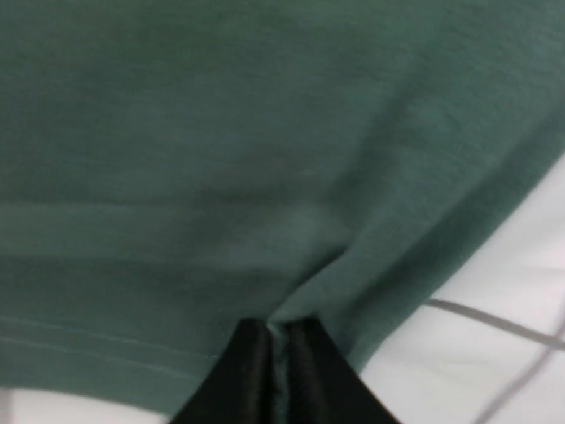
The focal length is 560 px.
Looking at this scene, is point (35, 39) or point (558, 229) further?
point (558, 229)

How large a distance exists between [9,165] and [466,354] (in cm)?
11.3

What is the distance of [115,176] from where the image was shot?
4.32 inches

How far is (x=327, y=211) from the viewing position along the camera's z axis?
0.381ft

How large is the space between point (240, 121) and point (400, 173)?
33 mm

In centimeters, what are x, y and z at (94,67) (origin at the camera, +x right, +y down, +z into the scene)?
(-3.3, -2.6, 9.9)

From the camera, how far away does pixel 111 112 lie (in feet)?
0.341

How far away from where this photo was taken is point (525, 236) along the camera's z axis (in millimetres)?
123

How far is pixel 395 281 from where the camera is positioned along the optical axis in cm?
12.4

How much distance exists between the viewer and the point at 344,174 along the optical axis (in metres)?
0.113

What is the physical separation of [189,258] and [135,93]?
0.036m

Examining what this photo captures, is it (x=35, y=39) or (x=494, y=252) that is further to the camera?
(x=494, y=252)

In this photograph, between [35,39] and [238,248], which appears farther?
[238,248]

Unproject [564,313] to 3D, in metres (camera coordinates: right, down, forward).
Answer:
(0.067, 0.024, 0.134)

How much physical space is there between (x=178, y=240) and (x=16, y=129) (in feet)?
0.122

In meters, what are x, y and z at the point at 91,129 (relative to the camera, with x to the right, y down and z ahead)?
(-0.036, -0.016, 0.105)

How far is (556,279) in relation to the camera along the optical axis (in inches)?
5.08

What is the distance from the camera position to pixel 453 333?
0.137 meters

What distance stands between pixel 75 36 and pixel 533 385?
0.444 ft

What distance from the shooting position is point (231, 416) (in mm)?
78
